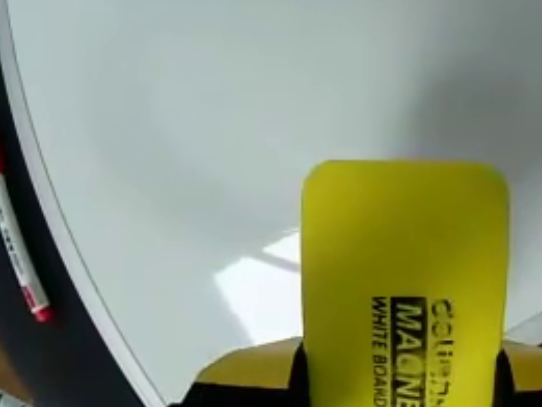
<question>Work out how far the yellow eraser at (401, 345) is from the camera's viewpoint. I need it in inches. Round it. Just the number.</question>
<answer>4</answer>
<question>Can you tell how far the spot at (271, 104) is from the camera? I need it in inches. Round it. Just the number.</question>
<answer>9</answer>
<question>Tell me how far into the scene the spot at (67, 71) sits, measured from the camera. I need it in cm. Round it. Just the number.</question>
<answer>26</answer>
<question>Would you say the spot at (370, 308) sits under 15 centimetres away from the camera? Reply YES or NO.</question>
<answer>YES</answer>
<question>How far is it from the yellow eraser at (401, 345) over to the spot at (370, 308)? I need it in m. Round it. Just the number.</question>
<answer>0.01</answer>
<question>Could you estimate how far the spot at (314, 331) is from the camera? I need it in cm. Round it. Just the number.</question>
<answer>10</answer>
